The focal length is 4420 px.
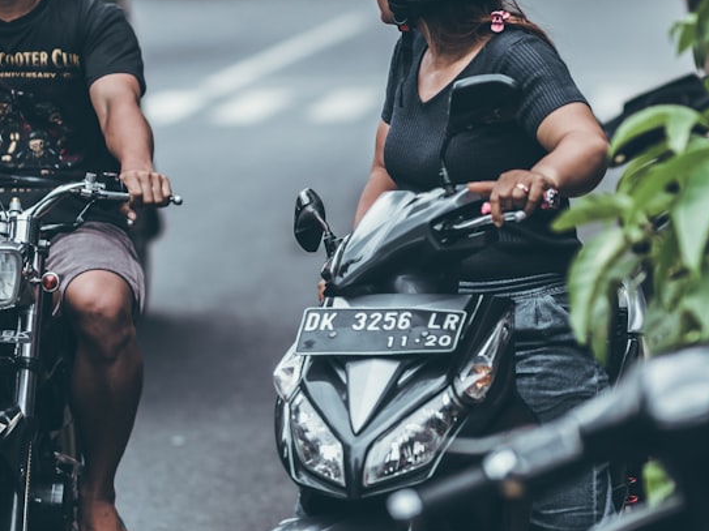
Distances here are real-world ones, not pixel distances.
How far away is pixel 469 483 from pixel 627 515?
631 mm

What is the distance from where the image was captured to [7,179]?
403 inches

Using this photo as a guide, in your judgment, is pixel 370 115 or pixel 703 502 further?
pixel 370 115

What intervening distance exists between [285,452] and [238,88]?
34.2 meters

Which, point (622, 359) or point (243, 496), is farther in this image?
point (243, 496)

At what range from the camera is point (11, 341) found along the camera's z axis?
8.98 meters

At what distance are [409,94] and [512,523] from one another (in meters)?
1.33

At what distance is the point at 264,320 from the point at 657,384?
45.3ft

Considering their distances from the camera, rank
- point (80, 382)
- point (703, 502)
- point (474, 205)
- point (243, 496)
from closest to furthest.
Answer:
1. point (703, 502)
2. point (474, 205)
3. point (80, 382)
4. point (243, 496)

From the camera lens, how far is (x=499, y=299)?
816 centimetres

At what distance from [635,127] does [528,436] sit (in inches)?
53.2

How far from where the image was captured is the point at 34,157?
10399 mm

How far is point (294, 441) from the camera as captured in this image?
7745 mm

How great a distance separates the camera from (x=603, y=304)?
6.98 meters

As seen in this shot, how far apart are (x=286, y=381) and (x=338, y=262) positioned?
292 millimetres

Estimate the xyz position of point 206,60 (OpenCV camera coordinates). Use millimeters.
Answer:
(-1600, -2222, 47961)

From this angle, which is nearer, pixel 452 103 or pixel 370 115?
pixel 452 103

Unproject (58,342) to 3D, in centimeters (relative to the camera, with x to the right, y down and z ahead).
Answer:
(-65, 17, 970)

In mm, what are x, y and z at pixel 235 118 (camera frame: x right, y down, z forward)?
(-984, -1221, 36620)

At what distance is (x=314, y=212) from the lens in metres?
8.77

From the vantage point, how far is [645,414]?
5443 millimetres

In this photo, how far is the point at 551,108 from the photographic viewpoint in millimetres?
8526

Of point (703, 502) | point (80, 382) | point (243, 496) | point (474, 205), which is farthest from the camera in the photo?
point (243, 496)
